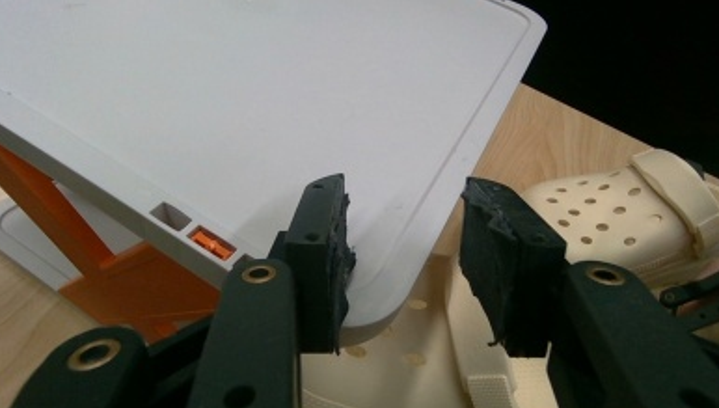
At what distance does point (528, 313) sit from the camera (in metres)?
0.076

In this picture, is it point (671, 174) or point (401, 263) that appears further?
point (671, 174)

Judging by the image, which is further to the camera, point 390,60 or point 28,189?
point 390,60

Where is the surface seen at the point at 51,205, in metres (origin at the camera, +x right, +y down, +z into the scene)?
(-0.107, 0.001, 0.141)

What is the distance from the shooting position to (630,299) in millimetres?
63

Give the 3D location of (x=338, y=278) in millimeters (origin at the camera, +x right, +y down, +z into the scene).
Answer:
(-4, 15, 82)

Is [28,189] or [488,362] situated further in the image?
[488,362]

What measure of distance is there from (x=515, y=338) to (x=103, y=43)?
160 millimetres

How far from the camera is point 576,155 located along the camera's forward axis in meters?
0.456

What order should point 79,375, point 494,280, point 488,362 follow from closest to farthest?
point 79,375 < point 494,280 < point 488,362

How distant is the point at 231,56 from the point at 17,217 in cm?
22.0

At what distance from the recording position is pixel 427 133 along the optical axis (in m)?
0.145

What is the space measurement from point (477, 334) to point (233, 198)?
0.238m

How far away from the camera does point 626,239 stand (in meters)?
0.285

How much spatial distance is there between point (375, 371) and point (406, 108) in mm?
177

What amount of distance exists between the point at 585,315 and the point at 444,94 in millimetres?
125

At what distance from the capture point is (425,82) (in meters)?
0.172

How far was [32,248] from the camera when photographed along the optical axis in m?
0.259

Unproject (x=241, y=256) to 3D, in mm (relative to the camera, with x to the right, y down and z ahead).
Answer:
(-26, 11, 88)

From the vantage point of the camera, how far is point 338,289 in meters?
0.081

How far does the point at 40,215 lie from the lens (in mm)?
150

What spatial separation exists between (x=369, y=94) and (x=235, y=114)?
0.055 metres

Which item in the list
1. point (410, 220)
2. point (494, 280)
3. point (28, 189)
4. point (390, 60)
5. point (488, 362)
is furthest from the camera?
point (488, 362)
